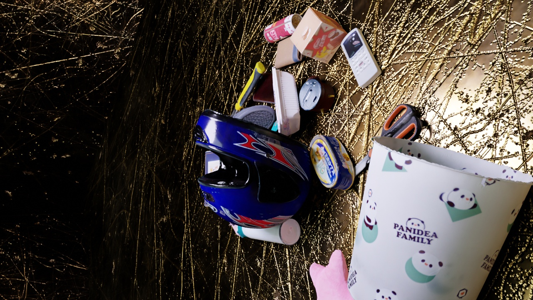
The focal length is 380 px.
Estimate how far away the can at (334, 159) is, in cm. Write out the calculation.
Edge pixels: (318, 134), (344, 190)
Actual span across the view ≈ 14.3 cm
Span in the image = √((344 - 318)² + (190 - 134)²) = 62 px
Distance = focal length · actual span / span in the image = 380 · 14.3 / 62 = 87.6 cm
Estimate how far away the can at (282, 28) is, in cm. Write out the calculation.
Edge pixels: (264, 36), (302, 17)
Actual span across the view ≈ 12.5 cm
Span in the image = √((302 - 264)² + (36 - 17)²) = 42 px
Distance = focal length · actual span / span in the image = 380 · 12.5 / 42 = 113.1 cm
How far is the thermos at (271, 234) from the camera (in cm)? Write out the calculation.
Edge pixels: (236, 234), (300, 229)
Actual span across the view ≈ 17.6 cm
Span in the image = √((300 - 236)² + (234 - 229)²) = 64 px
Distance = focal length · actual span / span in the image = 380 · 17.6 / 64 = 104.5 cm
